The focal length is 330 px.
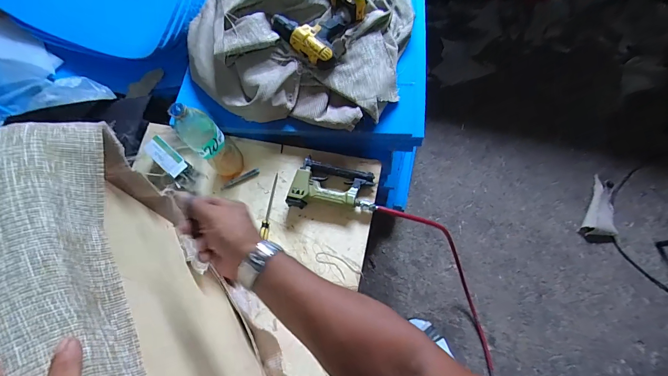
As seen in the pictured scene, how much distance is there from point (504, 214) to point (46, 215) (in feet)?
4.325

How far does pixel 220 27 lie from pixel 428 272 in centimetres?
102.6

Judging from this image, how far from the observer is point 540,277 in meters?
1.186

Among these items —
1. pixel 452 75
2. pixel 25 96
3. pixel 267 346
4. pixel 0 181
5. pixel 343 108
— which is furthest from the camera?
pixel 452 75

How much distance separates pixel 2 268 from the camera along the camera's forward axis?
0.260m

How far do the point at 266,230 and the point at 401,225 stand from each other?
2.037 ft

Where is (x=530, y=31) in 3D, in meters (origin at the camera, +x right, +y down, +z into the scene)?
(0.882, -0.703, 1.489)

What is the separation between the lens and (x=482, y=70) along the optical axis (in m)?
1.403

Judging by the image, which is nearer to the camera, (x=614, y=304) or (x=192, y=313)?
(x=192, y=313)

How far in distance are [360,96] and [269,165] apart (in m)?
0.300

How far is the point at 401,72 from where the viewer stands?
86.4 centimetres

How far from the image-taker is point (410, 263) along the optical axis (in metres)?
1.225

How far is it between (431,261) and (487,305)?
232 millimetres

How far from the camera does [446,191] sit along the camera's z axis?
4.265 ft

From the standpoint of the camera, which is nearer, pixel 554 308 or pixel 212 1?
pixel 212 1

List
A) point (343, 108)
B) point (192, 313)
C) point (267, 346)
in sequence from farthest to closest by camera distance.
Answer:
point (343, 108) → point (267, 346) → point (192, 313)

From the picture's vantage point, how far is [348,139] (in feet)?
2.841

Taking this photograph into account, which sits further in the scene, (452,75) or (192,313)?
(452,75)

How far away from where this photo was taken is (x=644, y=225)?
116.9 centimetres

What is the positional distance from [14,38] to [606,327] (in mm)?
2095

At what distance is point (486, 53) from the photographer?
54.33 inches

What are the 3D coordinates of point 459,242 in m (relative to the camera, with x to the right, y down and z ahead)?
(0.462, 0.200, 1.220)

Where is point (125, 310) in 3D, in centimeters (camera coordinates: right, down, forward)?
(-19.8, 11.7, 31.5)
